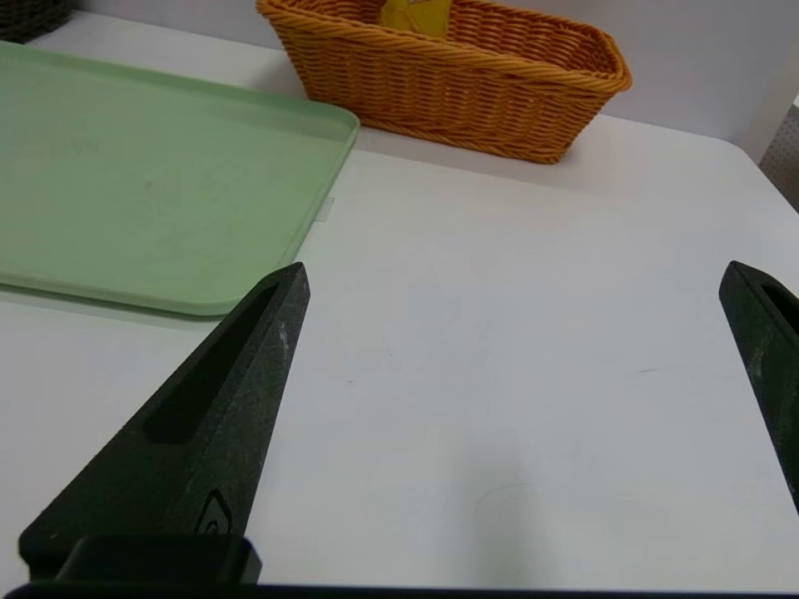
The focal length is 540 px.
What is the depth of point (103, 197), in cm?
31.7
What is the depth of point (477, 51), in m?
0.386
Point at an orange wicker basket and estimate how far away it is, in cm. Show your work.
Position in the image: (497, 90)
Opposite edges: (276, 31), (606, 102)
Apparent span = sqrt((606 - 276)^2 + (102 - 31)^2) = 338 px
Physical span: about 25.2 cm
Distance from the camera = focal length * physical span / apparent span = 540 * 25.2 / 338 = 40.3 cm
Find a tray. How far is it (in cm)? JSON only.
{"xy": [131, 181], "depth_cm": 33.4}
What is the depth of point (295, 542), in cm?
18.7
